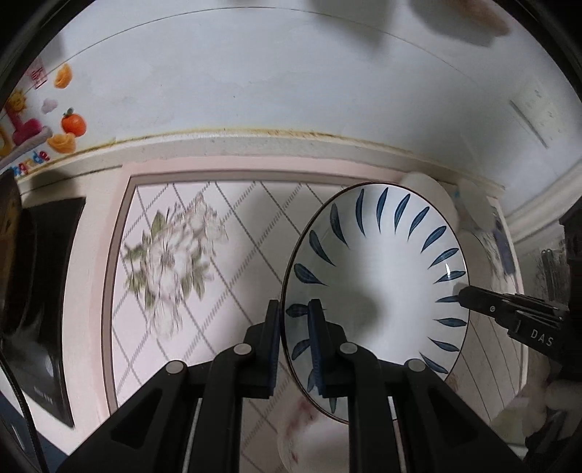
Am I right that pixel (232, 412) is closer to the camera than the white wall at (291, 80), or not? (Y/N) Y
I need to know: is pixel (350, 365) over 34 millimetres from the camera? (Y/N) Y
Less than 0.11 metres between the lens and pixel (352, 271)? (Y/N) N
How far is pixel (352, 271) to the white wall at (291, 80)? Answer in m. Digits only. 0.240
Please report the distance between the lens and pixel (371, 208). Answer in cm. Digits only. 15.1
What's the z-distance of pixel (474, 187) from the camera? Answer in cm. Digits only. 33.1
